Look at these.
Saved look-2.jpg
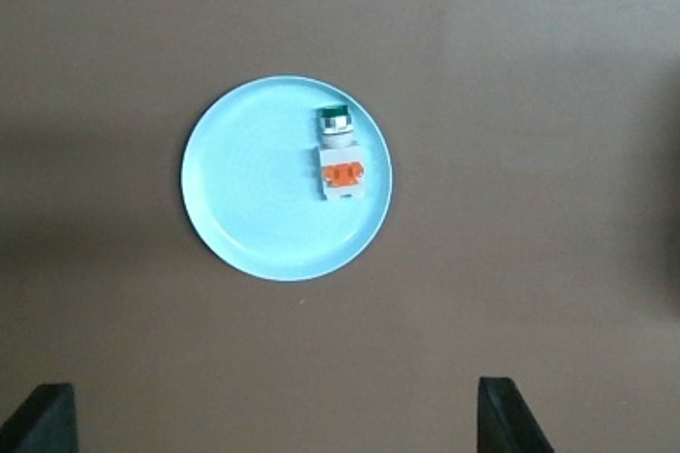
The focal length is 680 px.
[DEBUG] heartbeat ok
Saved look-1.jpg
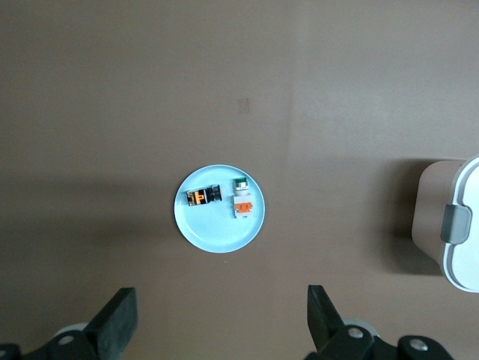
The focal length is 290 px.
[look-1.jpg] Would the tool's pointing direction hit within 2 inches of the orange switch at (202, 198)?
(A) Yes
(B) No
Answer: (B) No
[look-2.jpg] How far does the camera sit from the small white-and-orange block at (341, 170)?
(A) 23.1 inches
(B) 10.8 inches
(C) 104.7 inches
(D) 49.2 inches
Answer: (A) 23.1 inches
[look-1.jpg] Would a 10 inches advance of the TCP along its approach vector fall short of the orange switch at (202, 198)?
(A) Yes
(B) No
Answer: (A) Yes
